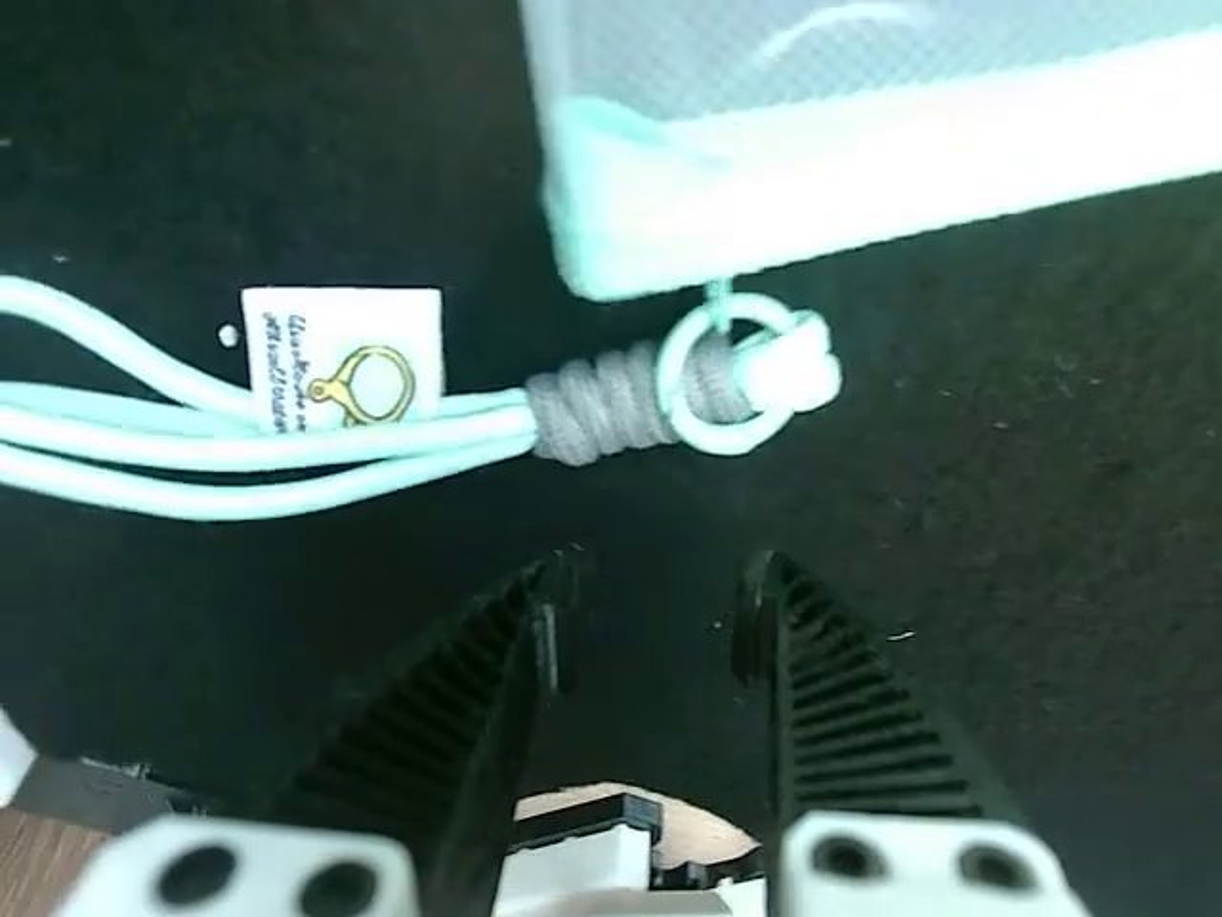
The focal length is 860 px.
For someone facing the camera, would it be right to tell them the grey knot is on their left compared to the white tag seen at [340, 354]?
yes

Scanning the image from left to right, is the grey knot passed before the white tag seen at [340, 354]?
no

